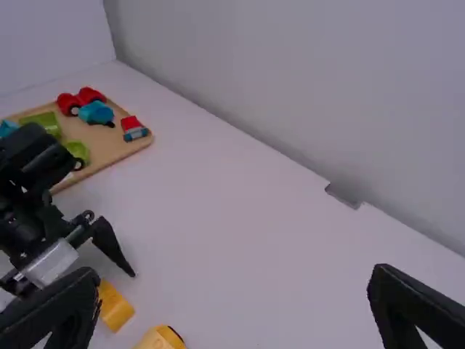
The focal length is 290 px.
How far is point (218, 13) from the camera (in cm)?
55.1
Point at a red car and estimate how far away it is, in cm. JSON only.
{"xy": [68, 102], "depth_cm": 61.8}
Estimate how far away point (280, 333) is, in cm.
34.2
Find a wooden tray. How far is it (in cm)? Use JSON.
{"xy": [104, 141], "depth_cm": 57.2}
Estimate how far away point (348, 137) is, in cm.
49.2
